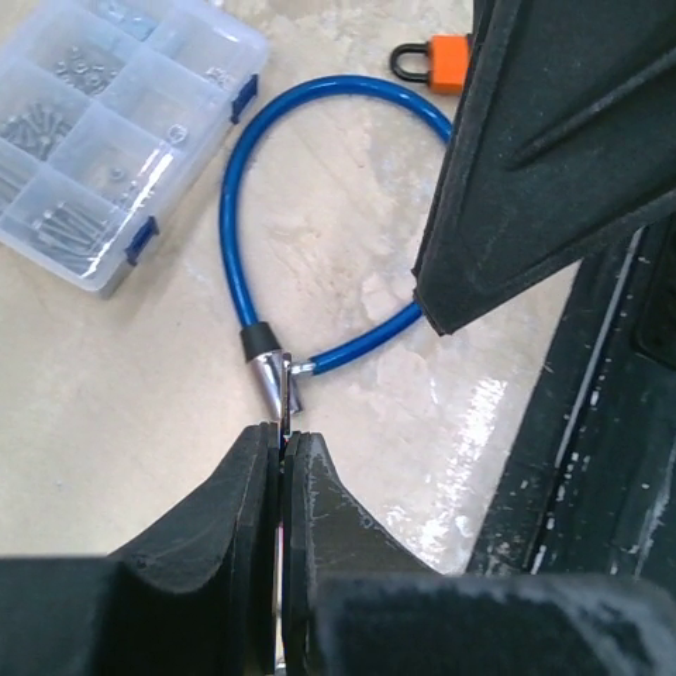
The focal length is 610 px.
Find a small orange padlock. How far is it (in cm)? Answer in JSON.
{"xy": [448, 48], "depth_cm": 43.8}
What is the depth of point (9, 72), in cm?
36.0
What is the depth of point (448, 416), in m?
0.390
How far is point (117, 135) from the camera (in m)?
0.361
